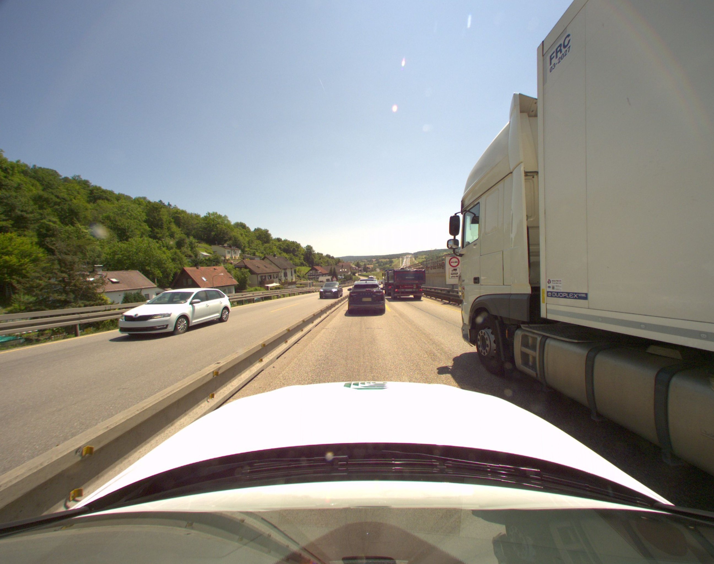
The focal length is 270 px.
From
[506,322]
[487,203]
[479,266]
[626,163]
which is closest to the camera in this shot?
[626,163]

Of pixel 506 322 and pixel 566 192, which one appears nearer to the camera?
pixel 566 192

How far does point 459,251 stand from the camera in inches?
205

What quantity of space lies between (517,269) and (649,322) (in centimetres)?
170

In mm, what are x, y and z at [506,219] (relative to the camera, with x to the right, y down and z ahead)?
(2001, -826, 3694)

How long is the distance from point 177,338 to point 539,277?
8993 mm

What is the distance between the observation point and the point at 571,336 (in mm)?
2695

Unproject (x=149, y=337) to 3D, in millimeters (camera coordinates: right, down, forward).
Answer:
(-6383, 1701, 8046)

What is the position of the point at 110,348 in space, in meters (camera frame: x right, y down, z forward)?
(-6.39, 1.70, 6.78)

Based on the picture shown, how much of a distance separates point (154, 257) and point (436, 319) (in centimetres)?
6387

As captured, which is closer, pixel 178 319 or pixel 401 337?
pixel 401 337

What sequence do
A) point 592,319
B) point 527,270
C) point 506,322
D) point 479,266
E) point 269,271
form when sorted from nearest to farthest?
point 592,319 < point 527,270 < point 506,322 < point 479,266 < point 269,271

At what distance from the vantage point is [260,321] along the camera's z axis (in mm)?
10971

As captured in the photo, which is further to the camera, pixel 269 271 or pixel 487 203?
pixel 269 271

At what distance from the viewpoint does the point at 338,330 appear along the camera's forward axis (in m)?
8.57

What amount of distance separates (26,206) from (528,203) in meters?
91.4

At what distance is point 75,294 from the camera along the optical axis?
30059 millimetres

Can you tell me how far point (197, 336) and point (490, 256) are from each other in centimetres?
823

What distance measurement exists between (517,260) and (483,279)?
3.23 ft

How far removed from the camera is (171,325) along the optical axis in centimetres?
873

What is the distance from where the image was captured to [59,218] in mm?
62943

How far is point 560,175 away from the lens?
2547 mm

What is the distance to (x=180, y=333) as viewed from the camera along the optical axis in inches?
335
